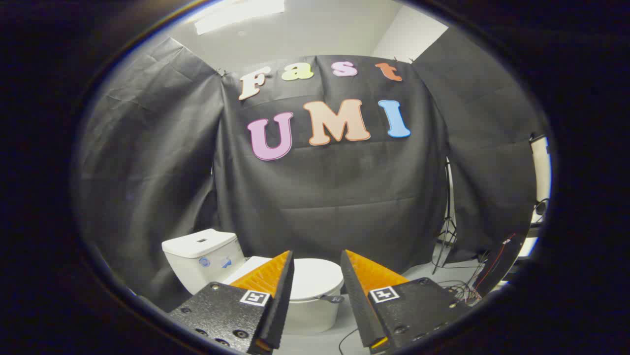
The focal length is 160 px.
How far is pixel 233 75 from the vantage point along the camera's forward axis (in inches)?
40.35

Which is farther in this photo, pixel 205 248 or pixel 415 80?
pixel 415 80

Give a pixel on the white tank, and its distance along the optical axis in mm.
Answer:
[202,258], 348 mm

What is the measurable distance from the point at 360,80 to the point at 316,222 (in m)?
1.07

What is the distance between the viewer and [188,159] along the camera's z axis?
63.8 centimetres

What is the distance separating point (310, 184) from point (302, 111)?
506mm

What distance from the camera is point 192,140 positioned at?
26.70 inches

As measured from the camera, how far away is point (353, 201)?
0.74m

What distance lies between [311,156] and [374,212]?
17.80 inches

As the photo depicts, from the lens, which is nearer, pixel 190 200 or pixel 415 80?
pixel 190 200

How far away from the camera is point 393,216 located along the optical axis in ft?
2.35

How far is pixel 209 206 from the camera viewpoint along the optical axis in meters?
0.74

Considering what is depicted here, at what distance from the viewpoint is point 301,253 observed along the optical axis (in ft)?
2.45

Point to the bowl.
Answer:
(309, 316)

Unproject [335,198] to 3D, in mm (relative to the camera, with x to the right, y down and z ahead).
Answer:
(78, 96, 756)

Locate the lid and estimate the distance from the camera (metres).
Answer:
[315, 278], 0.415 metres

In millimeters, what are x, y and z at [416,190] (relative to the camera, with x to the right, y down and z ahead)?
(503, 54, 715)

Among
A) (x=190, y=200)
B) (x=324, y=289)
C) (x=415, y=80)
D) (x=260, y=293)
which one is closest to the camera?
(x=260, y=293)

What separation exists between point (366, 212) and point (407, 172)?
31.4 cm

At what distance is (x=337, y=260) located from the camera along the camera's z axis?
72.1 centimetres
